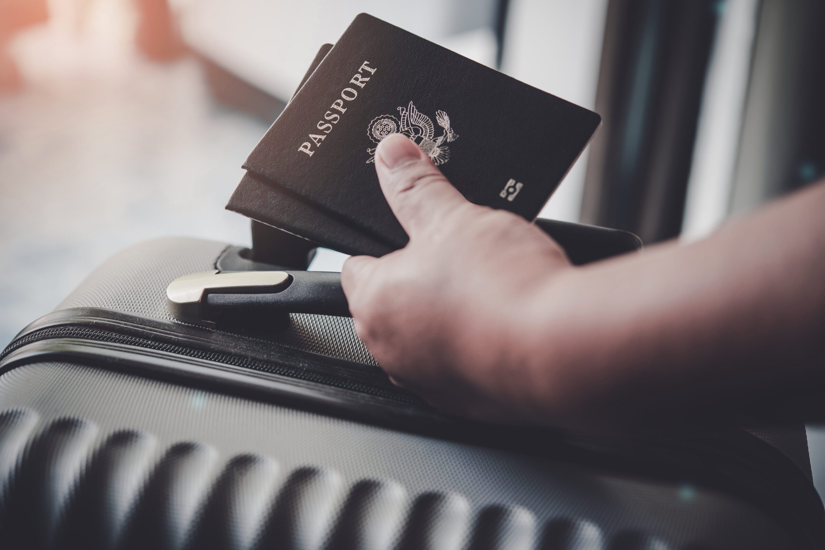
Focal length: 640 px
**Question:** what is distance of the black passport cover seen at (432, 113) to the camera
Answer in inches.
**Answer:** Its depth is about 11.8 inches.

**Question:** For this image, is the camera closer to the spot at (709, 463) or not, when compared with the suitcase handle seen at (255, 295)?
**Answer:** yes

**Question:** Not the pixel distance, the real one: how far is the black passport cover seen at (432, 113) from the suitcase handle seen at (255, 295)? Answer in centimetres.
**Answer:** I'd say 12.0 centimetres.

